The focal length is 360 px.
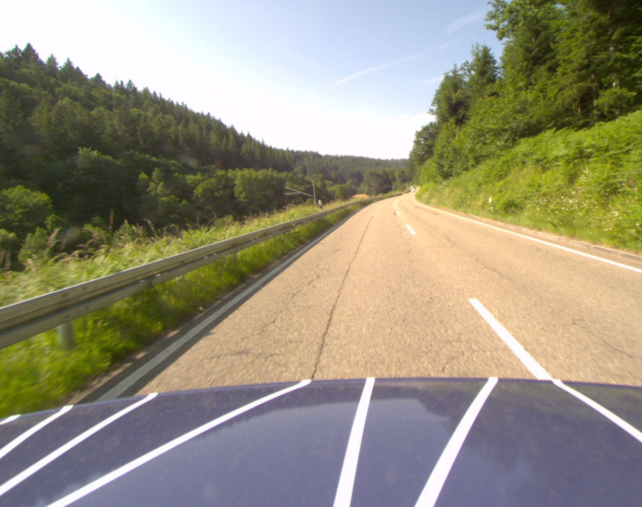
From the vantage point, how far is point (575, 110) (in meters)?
24.6

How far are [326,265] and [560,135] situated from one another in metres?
14.8

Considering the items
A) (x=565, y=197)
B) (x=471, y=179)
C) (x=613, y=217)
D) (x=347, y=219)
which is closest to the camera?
(x=613, y=217)

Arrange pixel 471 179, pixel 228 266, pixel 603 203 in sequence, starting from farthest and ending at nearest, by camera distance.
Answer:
1. pixel 471 179
2. pixel 603 203
3. pixel 228 266

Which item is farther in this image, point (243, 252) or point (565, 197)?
point (565, 197)

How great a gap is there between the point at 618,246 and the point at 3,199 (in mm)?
112311

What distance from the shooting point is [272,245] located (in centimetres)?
1015

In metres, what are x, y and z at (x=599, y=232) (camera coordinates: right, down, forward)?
(7.11, -0.49, 8.38)

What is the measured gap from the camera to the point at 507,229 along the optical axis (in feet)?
43.9

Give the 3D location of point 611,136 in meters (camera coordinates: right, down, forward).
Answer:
(9.28, -3.65, 9.98)

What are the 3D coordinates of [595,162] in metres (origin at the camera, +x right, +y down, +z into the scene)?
(9.64, -3.09, 11.18)

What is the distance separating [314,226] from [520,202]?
29.4 feet

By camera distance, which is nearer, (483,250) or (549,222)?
(483,250)

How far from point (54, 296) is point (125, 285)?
2.51 ft

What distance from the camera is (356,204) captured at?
3711 centimetres

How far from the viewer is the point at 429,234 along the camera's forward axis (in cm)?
1292

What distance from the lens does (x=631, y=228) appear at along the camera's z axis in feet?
25.8

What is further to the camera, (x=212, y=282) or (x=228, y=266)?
(x=228, y=266)

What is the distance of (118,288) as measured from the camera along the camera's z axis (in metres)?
4.50

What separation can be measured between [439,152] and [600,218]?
39.4m

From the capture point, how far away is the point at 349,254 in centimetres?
1013

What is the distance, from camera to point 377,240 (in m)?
12.3

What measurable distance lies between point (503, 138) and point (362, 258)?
1975cm
